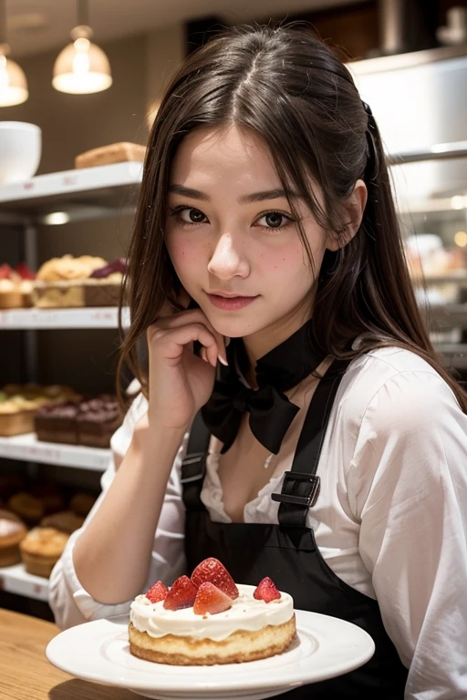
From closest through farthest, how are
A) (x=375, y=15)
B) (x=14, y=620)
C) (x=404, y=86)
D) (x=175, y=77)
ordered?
(x=175, y=77), (x=14, y=620), (x=404, y=86), (x=375, y=15)

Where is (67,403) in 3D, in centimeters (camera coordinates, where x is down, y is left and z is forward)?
(19, 59, 301)

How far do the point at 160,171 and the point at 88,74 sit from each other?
2.73 meters

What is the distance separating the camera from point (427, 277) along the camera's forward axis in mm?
3932

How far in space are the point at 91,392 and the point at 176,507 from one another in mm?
2249

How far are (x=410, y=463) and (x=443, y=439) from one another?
5 centimetres

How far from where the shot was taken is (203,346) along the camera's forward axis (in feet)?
4.79

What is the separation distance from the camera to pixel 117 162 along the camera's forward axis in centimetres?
270

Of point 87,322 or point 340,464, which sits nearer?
point 340,464

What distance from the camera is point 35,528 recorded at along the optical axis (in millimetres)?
3020

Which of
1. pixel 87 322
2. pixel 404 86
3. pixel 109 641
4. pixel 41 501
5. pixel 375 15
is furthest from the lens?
pixel 375 15

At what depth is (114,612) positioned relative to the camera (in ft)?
4.59

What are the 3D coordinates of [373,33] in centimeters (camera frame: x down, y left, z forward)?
(-191, -84, 510)

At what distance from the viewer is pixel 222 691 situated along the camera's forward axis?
91 cm

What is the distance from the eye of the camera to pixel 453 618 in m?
1.08

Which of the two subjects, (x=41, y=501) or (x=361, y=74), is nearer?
(x=41, y=501)

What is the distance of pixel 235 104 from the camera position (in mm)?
1180

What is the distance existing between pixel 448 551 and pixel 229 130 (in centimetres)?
63

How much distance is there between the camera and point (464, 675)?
3.55 feet

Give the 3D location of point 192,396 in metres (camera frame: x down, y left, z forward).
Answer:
(0.08, 0.07, 1.42)

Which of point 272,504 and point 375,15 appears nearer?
point 272,504

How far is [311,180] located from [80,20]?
432cm

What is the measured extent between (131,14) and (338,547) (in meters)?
4.45
